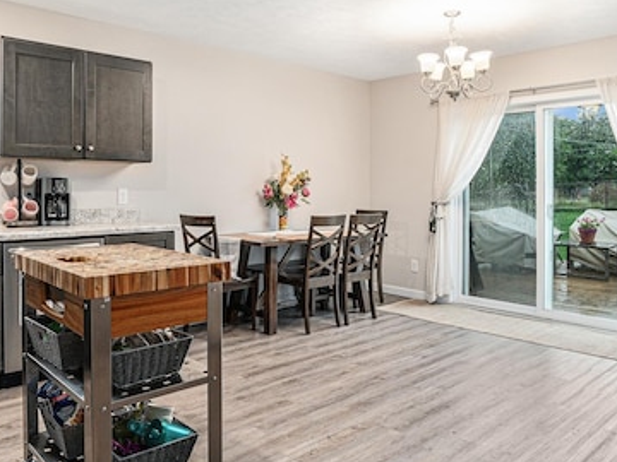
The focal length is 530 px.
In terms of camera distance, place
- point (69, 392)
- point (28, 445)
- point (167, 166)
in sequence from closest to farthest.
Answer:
point (69, 392) < point (28, 445) < point (167, 166)

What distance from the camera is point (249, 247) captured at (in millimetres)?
4801

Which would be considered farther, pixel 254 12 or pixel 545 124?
pixel 545 124

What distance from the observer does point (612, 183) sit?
4.87 meters

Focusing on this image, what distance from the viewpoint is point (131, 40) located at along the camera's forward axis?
4.29 meters

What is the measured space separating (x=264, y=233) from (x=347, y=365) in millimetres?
1747

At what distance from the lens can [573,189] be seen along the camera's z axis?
5.10m

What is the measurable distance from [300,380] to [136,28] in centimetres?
309

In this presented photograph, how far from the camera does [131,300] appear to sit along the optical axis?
5.65 ft

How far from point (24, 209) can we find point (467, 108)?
14.1ft

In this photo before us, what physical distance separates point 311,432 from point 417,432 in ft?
1.77

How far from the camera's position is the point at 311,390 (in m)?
3.31

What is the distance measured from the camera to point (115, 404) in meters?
1.70

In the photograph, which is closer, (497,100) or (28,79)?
(28,79)

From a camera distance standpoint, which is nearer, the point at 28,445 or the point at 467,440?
the point at 28,445

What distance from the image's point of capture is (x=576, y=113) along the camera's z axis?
5045 mm

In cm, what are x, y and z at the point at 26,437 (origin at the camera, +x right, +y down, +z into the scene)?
(-117, 85, 221)

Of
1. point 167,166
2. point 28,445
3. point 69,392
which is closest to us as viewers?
point 69,392

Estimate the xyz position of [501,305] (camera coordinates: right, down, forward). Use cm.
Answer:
(195, 74, 566)

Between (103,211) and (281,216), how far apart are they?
1839 mm

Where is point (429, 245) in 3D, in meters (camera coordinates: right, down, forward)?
(1.30, 0.14, 5.94)

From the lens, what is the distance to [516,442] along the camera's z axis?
275 cm

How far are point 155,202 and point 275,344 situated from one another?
158 centimetres
